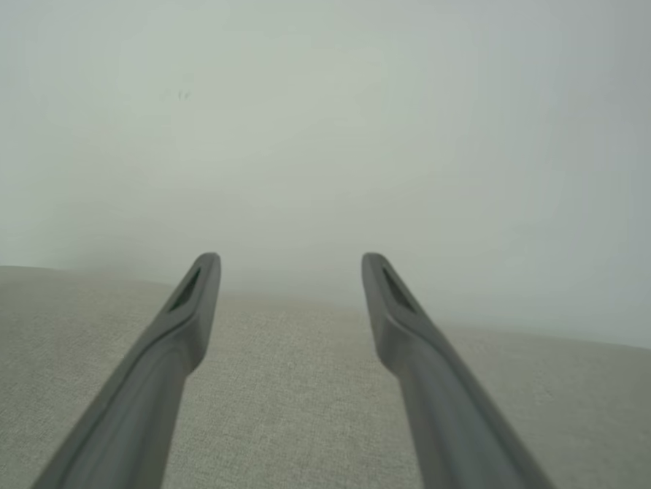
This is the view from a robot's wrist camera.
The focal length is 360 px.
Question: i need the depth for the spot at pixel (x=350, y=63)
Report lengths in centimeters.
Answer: 49.6 cm.

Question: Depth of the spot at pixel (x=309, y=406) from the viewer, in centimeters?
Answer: 30.1 cm.

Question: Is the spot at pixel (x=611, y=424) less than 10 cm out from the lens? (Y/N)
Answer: N.

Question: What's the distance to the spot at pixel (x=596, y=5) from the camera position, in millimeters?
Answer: 430 mm.

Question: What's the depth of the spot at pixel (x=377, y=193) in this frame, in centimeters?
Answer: 56.0 cm.

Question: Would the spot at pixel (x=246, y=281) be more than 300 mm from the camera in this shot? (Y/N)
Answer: Y.

